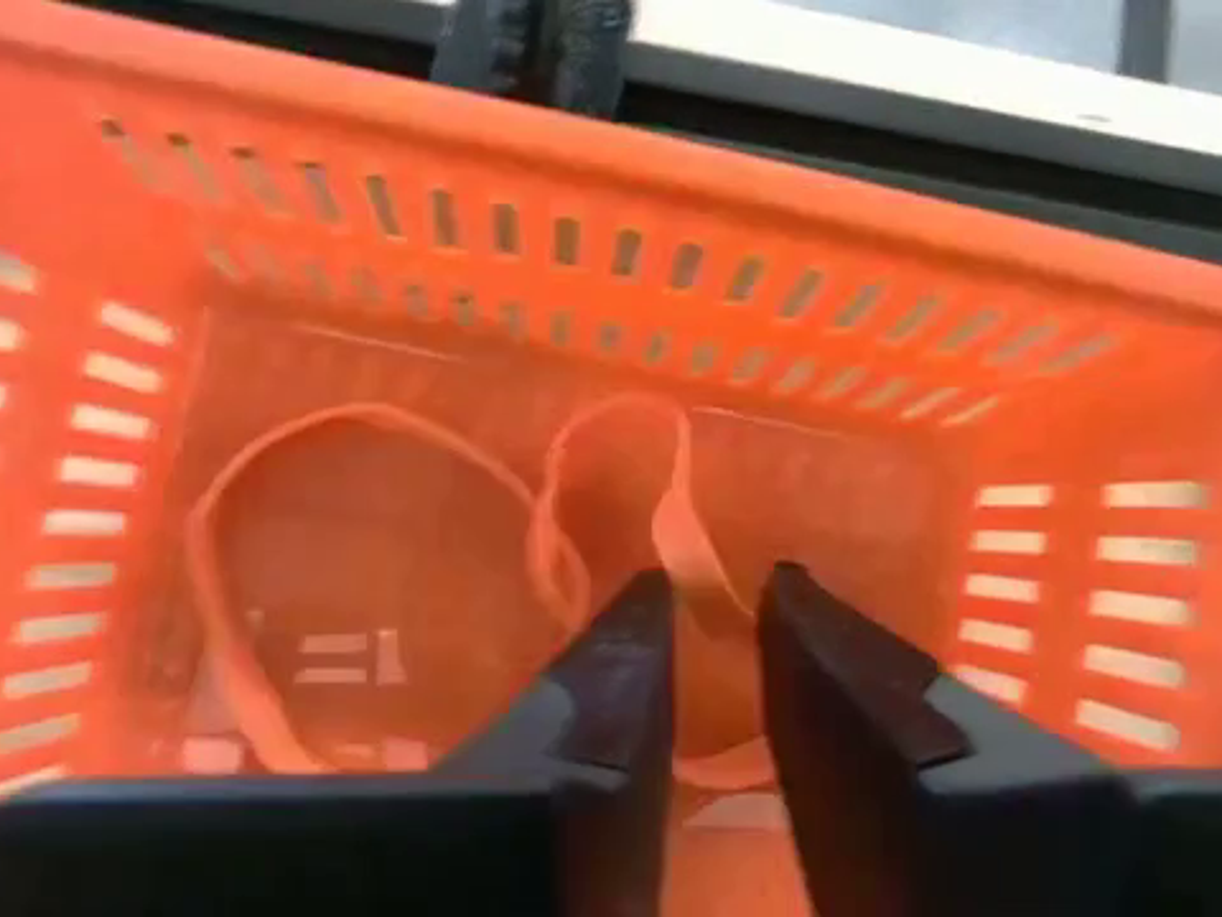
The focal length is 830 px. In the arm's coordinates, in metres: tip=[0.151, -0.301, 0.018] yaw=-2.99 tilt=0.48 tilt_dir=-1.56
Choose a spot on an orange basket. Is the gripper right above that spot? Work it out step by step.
Orange basket: at (182, 238)
Going straight down, the gripper lands at: (715, 595)
Gap right in the image ~ -0.073 m
Gap up in the image ~ 0.048 m
Image right, in the arm's axes = (cos(yaw), sin(yaw)) = (cos(-2.99), sin(-2.99)) = (-0.989, -0.151)
Image up, in the arm's axes = (-sin(yaw), cos(yaw)) = (0.151, -0.989)
Move = gap right * image right + gap up * image up = -0.073 * (-0.989, -0.151) + 0.048 * (0.151, -0.989) = (0.079, -0.036) m
New position = tip + move = (0.151, -0.301) + (0.079, -0.036) = (0.230, -0.337) m
Distance to move = sqrt(0.079**2 + (-0.036)**2) = 0.087 m
Lined up (within 0.02 m)? 0.087 >= 0.02, so no
